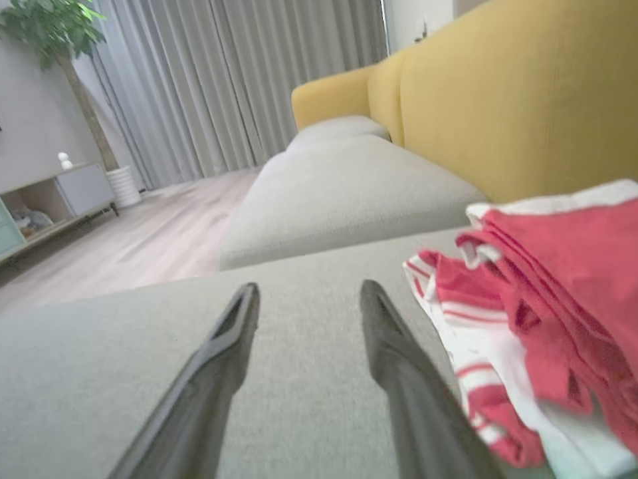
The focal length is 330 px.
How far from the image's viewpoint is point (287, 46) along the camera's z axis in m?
3.329

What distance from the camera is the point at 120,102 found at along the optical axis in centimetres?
351.3

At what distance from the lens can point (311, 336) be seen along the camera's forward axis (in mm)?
263

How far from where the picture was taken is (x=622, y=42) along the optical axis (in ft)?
1.454

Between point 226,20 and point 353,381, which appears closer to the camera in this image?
point 353,381

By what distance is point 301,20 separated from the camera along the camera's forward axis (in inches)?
127.80

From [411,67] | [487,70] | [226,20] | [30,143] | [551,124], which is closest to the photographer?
[551,124]

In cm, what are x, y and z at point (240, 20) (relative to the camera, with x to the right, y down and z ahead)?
(-75.9, -210.4, 325.0)

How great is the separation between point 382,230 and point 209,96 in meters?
3.487

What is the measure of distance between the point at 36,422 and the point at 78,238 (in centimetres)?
276.7

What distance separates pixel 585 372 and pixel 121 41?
4320 mm

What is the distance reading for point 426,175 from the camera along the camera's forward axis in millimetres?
730

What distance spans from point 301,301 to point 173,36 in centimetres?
389.8

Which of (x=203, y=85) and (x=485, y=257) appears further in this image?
(x=203, y=85)

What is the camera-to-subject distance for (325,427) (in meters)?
0.187

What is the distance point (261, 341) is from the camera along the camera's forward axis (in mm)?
268

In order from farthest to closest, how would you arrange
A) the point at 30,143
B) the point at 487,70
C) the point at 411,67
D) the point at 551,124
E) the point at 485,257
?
the point at 30,143 > the point at 411,67 > the point at 487,70 > the point at 551,124 > the point at 485,257

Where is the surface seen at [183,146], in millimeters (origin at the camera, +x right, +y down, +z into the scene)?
(-1515, -1035, 3687)

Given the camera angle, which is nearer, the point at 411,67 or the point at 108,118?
the point at 411,67

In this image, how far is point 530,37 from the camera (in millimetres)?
507

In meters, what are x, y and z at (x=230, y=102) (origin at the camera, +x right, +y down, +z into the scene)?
(-0.928, -1.439, 3.519)

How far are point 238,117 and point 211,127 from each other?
324 mm

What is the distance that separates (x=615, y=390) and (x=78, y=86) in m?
3.810
